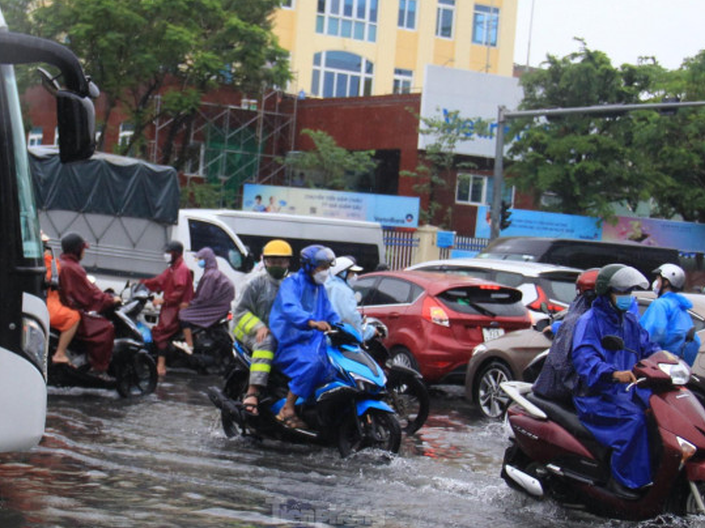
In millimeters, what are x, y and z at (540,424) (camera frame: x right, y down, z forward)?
(1217, 1035, 7607)

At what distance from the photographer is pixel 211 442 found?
10051 mm

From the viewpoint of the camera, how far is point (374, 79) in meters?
50.5

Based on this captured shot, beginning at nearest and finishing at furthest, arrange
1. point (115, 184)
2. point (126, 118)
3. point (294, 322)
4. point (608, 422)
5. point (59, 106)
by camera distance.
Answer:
point (59, 106)
point (608, 422)
point (294, 322)
point (115, 184)
point (126, 118)

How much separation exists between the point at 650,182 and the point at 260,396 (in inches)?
1264

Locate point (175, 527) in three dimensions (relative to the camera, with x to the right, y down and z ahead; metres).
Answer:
(-0.98, 1.46, 6.47)

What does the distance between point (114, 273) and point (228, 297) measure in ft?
15.7

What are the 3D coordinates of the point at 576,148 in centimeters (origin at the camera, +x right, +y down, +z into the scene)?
(735, -381, 3875)

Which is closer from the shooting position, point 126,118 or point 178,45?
point 178,45

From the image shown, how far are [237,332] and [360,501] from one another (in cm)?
271

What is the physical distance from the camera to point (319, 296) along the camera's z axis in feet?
32.2

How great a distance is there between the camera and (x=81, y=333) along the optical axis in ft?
39.4

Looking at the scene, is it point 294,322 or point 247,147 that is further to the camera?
point 247,147

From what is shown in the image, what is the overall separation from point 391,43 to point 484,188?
35.9 ft

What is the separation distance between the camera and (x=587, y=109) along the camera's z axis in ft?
79.9

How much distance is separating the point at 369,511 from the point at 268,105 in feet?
122

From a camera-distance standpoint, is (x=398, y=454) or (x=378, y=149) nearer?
(x=398, y=454)

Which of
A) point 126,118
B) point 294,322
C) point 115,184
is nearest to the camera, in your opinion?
point 294,322

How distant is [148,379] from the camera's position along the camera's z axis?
1293cm

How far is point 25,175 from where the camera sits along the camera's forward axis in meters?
6.46

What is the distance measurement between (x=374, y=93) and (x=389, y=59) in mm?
1702

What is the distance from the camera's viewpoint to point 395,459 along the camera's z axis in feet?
30.2

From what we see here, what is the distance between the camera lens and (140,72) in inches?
1323
